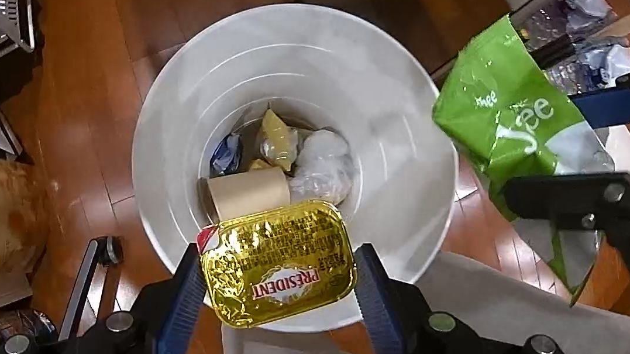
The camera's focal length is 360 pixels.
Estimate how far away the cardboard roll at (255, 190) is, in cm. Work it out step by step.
Actual size ≈ 9.3 cm
Opposite edges: (212, 201), (288, 183)
Apparent size = √((288 - 212)² + (201 - 183)²) = 78 px
Distance = focal length × actual size / apparent size = 360 × 9.3 / 78 = 42.9 cm
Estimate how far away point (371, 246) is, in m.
0.113
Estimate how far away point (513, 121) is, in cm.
10.6
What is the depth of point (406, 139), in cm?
35.4
